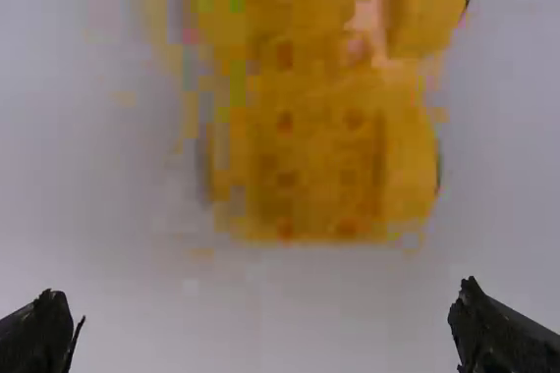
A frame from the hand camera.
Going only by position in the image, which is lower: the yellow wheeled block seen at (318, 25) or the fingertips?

the fingertips

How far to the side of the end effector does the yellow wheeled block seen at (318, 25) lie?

1.3 centimetres to the right

